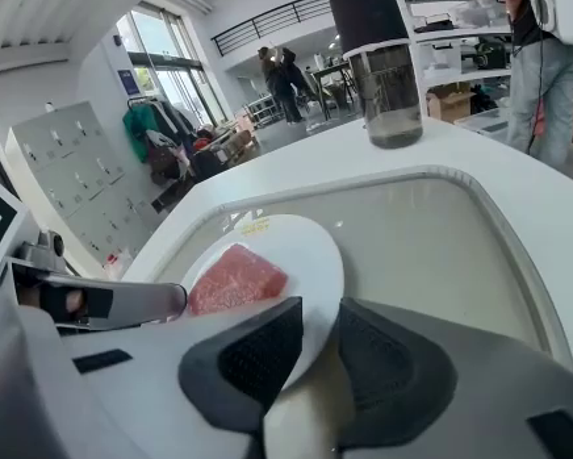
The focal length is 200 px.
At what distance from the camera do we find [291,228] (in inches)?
6.50

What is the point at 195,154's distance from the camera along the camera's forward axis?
2.467 meters

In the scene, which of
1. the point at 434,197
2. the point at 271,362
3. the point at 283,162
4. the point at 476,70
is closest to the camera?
the point at 271,362

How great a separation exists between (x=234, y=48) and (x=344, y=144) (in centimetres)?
634.5

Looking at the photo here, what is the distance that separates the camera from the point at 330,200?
21.2 cm

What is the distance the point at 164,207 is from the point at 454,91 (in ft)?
11.837

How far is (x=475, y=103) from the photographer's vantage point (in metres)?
1.094

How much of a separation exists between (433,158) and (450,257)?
0.144 meters

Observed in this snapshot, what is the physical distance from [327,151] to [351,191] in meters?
0.153

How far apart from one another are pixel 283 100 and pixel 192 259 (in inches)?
141.99

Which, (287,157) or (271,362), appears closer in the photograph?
(271,362)

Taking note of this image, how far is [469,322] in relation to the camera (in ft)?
0.240

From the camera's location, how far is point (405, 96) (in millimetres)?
188

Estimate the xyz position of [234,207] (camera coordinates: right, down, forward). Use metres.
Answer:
(-0.080, -0.033, 0.304)

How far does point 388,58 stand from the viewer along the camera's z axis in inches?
6.29

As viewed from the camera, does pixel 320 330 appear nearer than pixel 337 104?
Yes

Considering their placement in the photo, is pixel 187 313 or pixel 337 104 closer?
pixel 187 313

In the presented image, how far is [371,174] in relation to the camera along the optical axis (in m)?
0.208

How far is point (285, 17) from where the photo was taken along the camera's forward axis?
359.9cm

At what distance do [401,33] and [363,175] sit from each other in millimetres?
181

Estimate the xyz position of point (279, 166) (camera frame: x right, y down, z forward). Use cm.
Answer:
(-1.6, -12.1, 37.4)

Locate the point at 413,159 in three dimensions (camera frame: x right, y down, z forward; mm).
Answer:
(151, -82, 199)

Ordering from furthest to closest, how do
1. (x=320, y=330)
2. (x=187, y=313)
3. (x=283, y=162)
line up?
(x=283, y=162) → (x=187, y=313) → (x=320, y=330)
